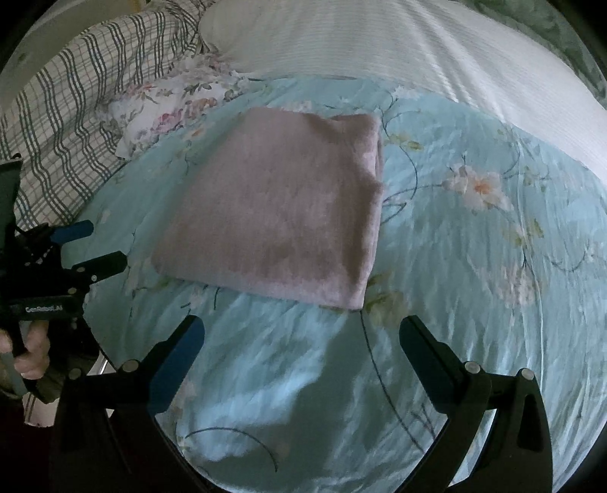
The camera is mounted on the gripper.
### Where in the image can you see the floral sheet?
column 473, row 265

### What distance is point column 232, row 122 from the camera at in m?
0.45 m.

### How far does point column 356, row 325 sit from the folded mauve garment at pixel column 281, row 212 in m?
0.12 m.

